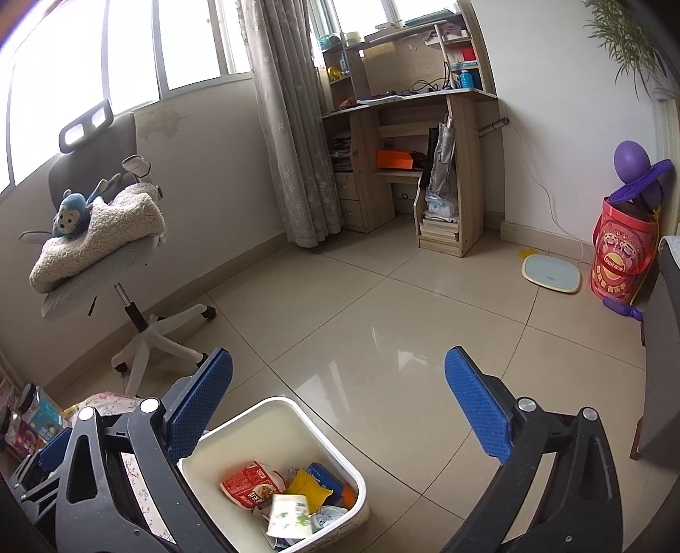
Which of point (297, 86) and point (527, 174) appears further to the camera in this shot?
point (297, 86)

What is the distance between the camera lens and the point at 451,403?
0.551m

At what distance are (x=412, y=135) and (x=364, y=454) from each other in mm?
1456

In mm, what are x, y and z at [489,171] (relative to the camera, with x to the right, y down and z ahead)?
(734, -524, 1058)

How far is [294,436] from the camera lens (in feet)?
1.261

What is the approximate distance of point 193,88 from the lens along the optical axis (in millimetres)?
935

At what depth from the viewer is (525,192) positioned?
0.917 meters

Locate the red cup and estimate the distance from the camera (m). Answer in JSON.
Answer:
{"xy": [247, 485], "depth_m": 0.318}

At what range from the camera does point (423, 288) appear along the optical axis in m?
0.961

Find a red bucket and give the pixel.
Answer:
(621, 255)

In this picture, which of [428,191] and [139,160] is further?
[428,191]

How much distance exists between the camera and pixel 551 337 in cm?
59.2

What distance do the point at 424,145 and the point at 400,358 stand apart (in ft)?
3.677

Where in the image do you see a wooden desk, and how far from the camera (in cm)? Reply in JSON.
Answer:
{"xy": [466, 177], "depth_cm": 93.2}

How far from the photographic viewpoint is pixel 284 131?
1068mm

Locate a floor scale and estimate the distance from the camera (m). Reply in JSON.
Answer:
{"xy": [551, 272], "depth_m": 0.812}

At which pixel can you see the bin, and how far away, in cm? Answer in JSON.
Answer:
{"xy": [272, 404], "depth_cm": 35.9}

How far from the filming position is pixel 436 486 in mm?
384

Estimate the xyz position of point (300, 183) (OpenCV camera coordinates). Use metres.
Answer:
(-0.194, -0.463, 1.214)

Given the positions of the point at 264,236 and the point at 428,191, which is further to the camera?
the point at 264,236

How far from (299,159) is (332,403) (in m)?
1.069

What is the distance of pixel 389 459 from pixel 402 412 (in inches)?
5.07
